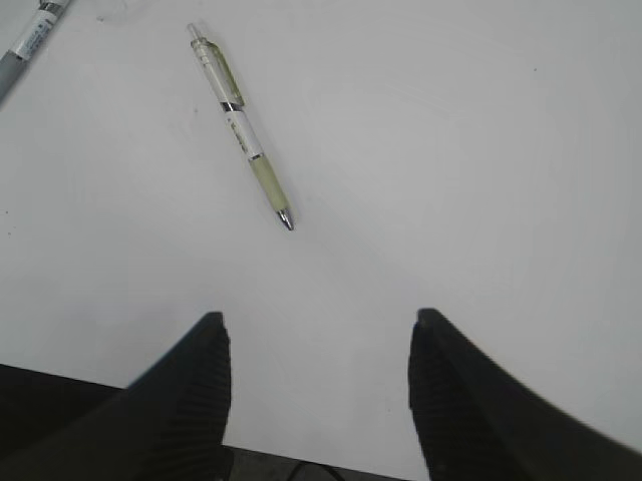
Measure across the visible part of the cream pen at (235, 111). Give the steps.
Actual size ≈ 14.5 cm
Opposite edges: (198, 30), (290, 229)
Apparent size = √((290 − 198)² + (229 − 30)²) = 219 px
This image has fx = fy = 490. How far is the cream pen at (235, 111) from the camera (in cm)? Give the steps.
Depth = focal length × actual size ÷ apparent size = 490 × 14.5 ÷ 219 = 32.4 cm
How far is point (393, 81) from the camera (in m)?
0.34
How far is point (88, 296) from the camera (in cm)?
32.9
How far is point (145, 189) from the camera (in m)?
0.33
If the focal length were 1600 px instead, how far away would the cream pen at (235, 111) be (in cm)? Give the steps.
Depth = focal length × actual size ÷ apparent size = 1600 × 14.5 ÷ 219 = 105.9 cm
